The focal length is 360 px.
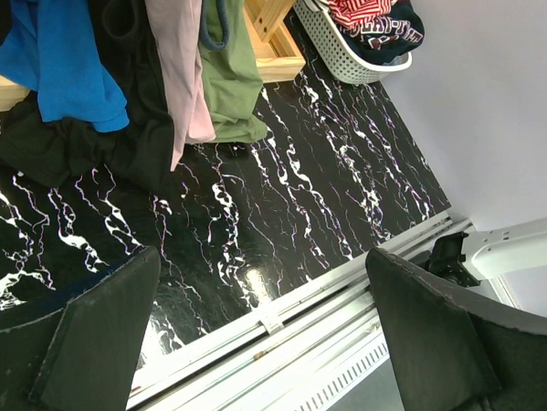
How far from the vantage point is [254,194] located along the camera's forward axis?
0.59 metres

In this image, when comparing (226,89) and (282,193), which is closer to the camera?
(226,89)

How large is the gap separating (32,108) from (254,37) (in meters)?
0.46

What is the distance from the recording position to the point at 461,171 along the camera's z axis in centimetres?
84.6

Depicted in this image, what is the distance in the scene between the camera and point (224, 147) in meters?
0.60

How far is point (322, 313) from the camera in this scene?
1.861 ft

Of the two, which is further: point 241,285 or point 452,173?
point 452,173

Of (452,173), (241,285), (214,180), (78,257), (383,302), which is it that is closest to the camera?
(383,302)

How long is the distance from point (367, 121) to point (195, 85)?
48.2cm

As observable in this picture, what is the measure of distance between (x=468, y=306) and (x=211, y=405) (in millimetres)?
433

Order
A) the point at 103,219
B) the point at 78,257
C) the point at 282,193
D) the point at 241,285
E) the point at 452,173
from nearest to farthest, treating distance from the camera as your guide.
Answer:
the point at 78,257 < the point at 103,219 < the point at 241,285 < the point at 282,193 < the point at 452,173

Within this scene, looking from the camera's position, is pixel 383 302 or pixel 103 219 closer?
pixel 383 302

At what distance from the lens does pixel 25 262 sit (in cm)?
40.0

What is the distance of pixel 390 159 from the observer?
816 mm

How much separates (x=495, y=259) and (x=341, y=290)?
236 millimetres

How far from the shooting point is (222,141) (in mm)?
585

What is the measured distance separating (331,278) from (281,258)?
0.328ft

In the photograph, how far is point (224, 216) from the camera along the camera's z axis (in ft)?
1.80

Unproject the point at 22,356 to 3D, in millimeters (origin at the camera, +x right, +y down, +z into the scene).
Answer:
(-47, 28, 65)

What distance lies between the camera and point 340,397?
1.710 feet

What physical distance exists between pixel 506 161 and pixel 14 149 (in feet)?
2.90

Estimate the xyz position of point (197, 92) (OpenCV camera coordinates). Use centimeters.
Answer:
(-10.3, -15.2, 48.2)

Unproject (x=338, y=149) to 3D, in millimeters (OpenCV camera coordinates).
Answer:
(134, -116, 740)
